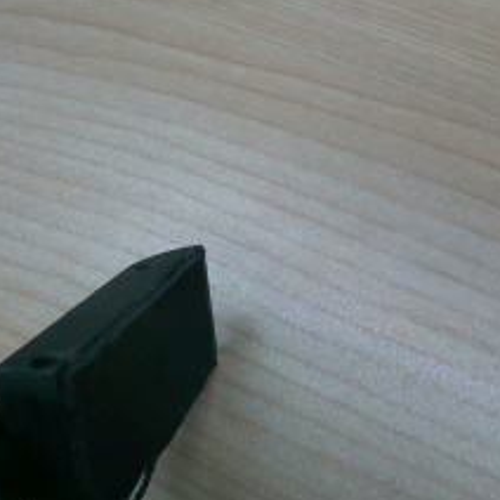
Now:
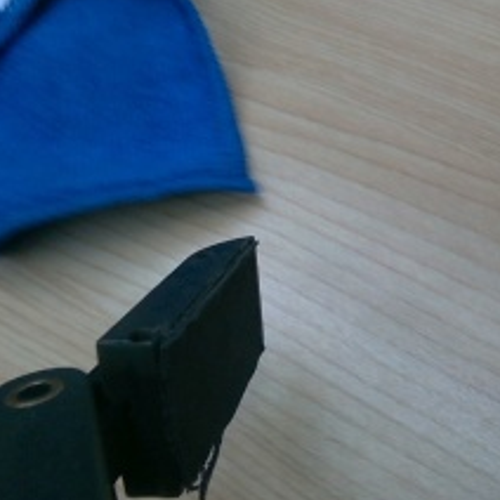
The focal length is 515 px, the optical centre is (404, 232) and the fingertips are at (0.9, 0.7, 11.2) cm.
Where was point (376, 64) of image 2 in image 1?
out of view
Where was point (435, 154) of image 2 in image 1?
[345, 83]
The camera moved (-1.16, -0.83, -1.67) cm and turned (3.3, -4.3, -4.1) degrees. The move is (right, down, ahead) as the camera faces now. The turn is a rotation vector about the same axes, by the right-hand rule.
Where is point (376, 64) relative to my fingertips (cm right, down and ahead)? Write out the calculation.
Same point in image 1: out of view, so can't triangulate
Estimated depth ≈ 16.9 cm
Right of the camera = (x − centre x) × depth / focal length = (376 − 404) × 16.9 / 515 = -0.9 cm
Down from the camera = (y − centre y) × depth / focal length = (64 − 232) × 16.9 / 515 = -5.5 cm
From the fingertips = (right, down, depth) − fingertips = (-0.9, -5.5, 16.9) − (0.9, 0.7, 11.2) = (-1.8, -6.2, 5.7) cm
Between the fingers? no
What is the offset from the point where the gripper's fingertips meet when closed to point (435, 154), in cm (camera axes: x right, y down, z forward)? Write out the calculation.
Same point in image 1: (345, 83)
Lens distortion: small
Corrected for the turn = (345, 83) rotated by (-3.3, 4.3, 4.1) degrees = (394, 113)
Disparity in x = 394 − 435 = -41 px
Pixels from centre = 394 − 404 = -10 px
Depth = (focal length × move right − pixels from centre × move ahead) / disparity = (515 × (-1.16) − (-10) × (-1.67)) / (-41) = (-597.4 − 16.7) / (-41) = -614.1 / (-41) = 15.0 cm
Right of the camera = (x − centre x) × depth / focal length = (435 − 404) × 15.0 / 515 = 0.9 cm
Down from the camera = (y − centre y) × depth / focal length = (154 − 232) × 15.0 / 515 = -2.3 cm
From the fingertips = (right, down, depth) − fingertips = (0.9, -2.3, 15.0) − (0.9, 0.7, 11.2) = (0.0, -3.0, 3.8) cm
Between the fingers? no
